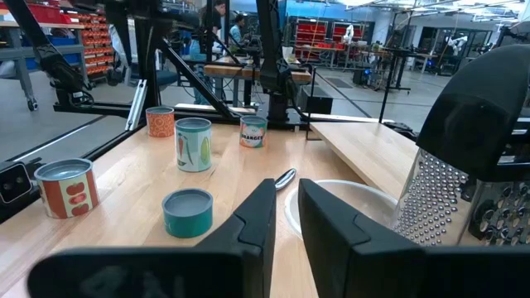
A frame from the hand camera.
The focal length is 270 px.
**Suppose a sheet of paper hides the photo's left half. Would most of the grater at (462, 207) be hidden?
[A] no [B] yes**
A

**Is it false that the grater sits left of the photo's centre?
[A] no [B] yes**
B

